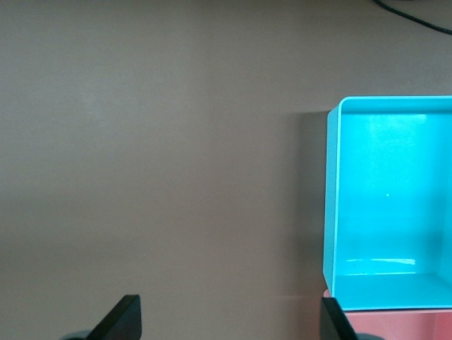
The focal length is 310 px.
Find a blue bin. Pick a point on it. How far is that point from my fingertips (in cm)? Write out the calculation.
Where the fingertips would meet: at (233, 303), depth ≈ 16.4 cm
Blue bin: at (331, 198), depth ≈ 48.6 cm
Ahead = object depth - fingertip depth = 48.6 - 16.4 = 32.2 cm
Right of the fingertips ≈ 13.4 cm
Down from the fingertips ≈ -4.8 cm
Straight-line distance = √(ahead² + right² + down²) = √(32.2² + 13.4² + (-4.8)²) = 35.2 cm
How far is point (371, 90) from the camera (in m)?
0.51
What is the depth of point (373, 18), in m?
0.49
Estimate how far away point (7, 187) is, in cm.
53.0
